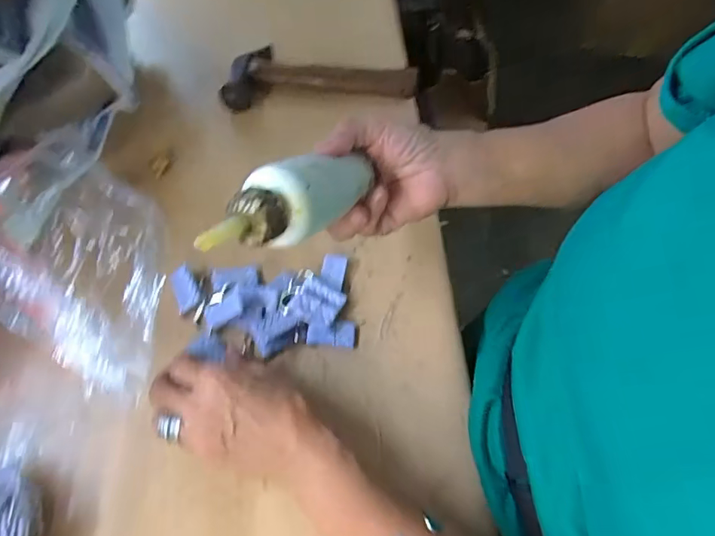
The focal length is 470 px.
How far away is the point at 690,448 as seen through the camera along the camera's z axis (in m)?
0.203

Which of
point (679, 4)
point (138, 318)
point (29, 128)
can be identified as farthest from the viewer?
point (679, 4)

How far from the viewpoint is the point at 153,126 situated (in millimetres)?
469

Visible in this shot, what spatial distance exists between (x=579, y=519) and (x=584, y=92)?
60.18 inches

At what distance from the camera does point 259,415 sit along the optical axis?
284 millimetres

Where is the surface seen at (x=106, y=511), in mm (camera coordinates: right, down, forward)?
(-171, 166, 313)

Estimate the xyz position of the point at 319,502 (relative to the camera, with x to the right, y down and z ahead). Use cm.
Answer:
(-2.2, 13.6, 27.3)

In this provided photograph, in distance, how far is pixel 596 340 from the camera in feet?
0.823

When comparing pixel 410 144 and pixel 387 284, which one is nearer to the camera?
pixel 410 144

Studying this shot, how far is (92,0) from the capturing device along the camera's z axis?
38.1 cm

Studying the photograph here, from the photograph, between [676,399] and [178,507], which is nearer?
[676,399]

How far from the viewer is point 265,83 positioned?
1.637 feet

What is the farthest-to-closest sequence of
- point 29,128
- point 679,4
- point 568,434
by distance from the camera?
point 679,4 > point 29,128 > point 568,434

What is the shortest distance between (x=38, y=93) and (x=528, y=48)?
5.653 ft

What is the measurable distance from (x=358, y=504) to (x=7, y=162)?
0.322 metres

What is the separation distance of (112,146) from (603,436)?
0.463m

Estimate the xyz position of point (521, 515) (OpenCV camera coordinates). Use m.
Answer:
(0.101, 0.153, 0.296)

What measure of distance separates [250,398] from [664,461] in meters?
0.213

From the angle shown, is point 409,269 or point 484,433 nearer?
point 484,433

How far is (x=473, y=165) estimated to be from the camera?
0.319m

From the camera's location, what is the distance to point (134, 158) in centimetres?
44.9

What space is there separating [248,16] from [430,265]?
0.748 metres

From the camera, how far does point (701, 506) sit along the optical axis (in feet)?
0.627
